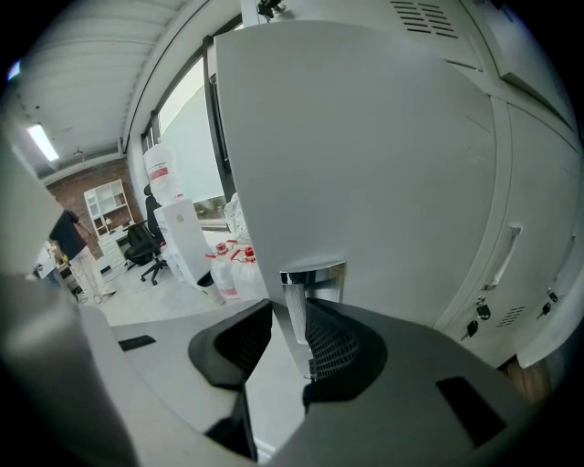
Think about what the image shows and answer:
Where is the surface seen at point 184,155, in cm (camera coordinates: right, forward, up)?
(-131.0, 134.9, 93.7)

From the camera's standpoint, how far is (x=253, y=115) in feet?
0.227

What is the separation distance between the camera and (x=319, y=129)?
0.231 feet

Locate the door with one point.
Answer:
(366, 164)

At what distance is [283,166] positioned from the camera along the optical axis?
7.9 centimetres

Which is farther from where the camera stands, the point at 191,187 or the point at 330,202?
the point at 191,187

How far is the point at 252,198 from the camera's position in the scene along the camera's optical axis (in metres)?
0.085

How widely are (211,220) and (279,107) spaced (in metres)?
2.195

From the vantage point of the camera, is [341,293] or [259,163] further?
[341,293]

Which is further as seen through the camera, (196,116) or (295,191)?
(196,116)

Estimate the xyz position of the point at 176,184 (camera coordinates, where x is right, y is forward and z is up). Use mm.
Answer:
(-951, 936, 386)

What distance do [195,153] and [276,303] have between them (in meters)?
1.806

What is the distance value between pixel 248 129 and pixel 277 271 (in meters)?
0.096

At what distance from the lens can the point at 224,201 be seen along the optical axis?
58.15 inches

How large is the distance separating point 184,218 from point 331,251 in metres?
1.264

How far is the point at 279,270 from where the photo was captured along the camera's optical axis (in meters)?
0.096

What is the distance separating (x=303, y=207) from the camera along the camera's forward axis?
0.085 metres

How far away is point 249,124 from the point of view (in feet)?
0.233
